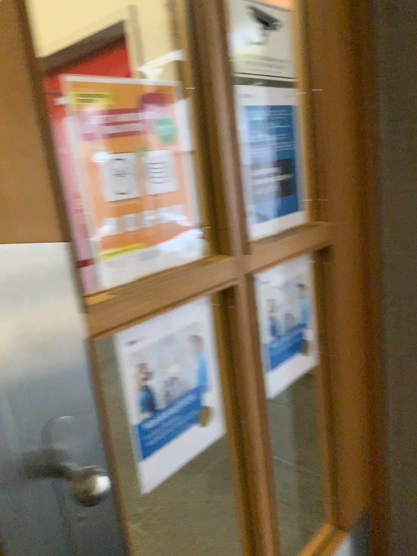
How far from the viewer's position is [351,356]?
1253mm

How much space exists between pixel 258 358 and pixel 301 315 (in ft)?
0.71

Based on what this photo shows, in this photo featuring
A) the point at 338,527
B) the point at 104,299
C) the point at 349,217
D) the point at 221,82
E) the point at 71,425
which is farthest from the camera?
the point at 338,527

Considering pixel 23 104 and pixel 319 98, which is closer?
pixel 23 104

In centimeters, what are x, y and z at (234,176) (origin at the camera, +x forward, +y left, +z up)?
(85, -5, 18)

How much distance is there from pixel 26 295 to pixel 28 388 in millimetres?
123

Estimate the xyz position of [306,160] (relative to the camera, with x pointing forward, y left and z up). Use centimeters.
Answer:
(106, -23, 26)

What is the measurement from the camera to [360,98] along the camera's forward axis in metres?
1.15

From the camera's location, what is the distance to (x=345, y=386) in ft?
4.11

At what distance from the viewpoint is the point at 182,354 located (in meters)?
0.83

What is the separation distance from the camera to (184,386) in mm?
834

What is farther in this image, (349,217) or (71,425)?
(349,217)

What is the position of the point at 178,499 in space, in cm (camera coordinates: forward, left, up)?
(201, 13, -99)

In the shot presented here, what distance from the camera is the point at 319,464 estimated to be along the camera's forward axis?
1.56 metres

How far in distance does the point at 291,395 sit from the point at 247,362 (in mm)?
1116

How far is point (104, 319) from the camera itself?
0.69 meters

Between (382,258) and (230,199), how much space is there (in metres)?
0.61

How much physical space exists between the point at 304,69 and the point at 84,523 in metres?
0.98

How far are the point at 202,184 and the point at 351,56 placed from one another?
1.75ft

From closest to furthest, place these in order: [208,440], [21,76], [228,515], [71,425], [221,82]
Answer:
[21,76] < [71,425] < [221,82] < [208,440] < [228,515]

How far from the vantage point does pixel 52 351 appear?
2.05 feet

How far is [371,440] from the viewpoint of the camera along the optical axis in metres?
1.38

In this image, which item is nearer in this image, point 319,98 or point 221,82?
point 221,82
